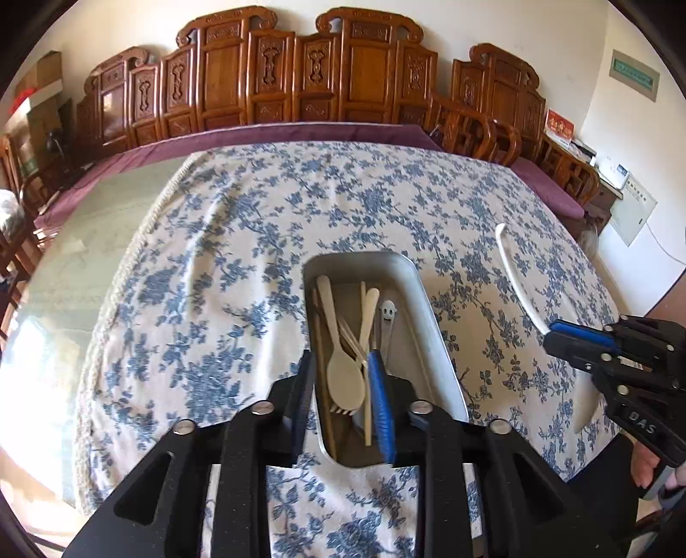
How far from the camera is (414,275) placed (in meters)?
0.280

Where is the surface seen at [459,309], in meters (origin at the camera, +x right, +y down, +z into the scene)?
(0.151, 0.022, 0.318)

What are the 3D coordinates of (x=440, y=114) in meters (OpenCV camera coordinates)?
(0.463, -0.835, 0.976)

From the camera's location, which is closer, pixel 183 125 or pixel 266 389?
pixel 266 389

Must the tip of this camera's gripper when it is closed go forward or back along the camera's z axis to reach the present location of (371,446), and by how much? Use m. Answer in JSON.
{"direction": "forward", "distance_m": 0.081}

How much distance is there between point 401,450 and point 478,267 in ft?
1.211

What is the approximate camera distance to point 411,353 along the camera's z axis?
0.905 ft

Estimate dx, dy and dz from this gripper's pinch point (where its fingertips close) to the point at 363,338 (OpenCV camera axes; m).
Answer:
(0.021, 0.012, 0.134)

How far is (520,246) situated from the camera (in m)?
0.423

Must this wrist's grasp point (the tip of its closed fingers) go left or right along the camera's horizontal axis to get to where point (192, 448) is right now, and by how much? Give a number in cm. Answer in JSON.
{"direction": "left", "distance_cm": 4.4}

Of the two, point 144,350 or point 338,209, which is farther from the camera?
point 338,209

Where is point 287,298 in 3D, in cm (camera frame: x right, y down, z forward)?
(-6.5, 0.7, 30.6)

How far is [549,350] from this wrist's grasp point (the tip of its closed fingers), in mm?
140

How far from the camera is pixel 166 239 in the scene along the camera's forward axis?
35.5 centimetres

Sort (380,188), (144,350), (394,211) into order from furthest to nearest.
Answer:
(380,188) → (394,211) → (144,350)

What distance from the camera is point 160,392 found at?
0.712ft

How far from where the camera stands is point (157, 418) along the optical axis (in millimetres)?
199

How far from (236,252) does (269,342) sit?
0.497ft

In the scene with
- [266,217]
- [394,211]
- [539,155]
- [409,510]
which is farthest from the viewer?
[539,155]

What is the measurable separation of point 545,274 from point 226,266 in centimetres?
53.4

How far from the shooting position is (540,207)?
55.7 cm

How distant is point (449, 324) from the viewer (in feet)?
0.994

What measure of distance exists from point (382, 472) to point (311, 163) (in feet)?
1.838

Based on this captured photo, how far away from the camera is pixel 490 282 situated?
35.3 cm

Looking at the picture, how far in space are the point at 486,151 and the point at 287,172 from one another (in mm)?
699

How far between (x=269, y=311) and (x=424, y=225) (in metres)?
0.286
